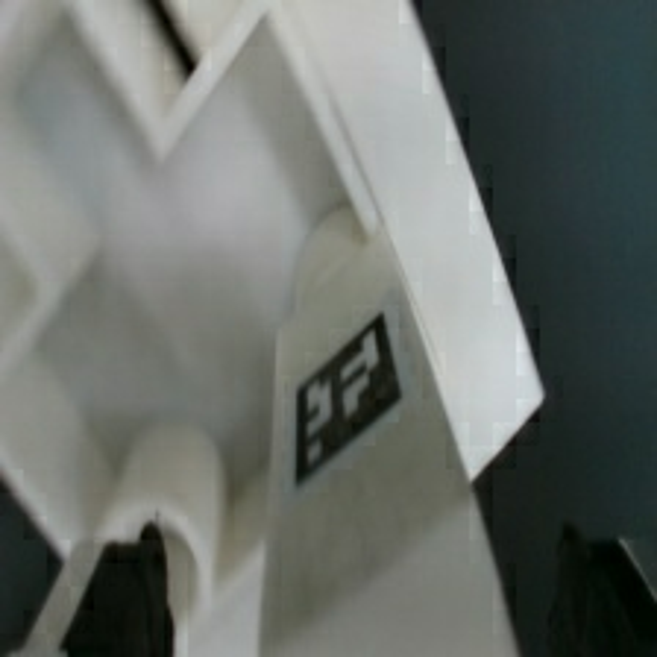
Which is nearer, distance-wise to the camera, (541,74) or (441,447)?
(441,447)

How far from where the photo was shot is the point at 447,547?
6.0cm

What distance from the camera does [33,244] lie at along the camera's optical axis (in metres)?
0.12

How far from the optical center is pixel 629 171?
0.475 ft

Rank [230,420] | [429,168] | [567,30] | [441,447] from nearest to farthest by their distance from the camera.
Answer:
[441,447], [429,168], [567,30], [230,420]

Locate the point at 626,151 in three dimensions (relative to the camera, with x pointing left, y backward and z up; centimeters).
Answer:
(-9.0, -14.3, 3.0)

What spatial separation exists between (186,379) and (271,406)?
28 millimetres

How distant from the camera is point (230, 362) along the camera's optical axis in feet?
0.49

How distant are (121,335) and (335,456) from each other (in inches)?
3.77

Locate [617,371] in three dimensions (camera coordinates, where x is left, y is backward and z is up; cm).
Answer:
(-9.9, -16.2, -0.9)

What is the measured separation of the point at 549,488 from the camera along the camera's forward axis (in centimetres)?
17.2

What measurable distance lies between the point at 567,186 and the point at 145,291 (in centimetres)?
13.2

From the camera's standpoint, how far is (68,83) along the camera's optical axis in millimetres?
127

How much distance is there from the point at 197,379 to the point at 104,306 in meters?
0.03

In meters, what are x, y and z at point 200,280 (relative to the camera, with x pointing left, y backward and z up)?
(0.041, -0.144, 0.008)

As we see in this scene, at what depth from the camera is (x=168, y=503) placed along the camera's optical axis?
13.4 centimetres

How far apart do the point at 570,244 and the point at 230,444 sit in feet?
0.39

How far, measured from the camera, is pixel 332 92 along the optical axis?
106mm

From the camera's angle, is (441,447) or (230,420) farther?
(230,420)

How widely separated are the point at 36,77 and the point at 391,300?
4.08 inches

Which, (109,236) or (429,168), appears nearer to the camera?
(429,168)

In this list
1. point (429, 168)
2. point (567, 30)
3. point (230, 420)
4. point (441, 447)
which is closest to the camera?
point (441, 447)

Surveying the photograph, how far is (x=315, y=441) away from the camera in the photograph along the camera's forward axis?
84mm
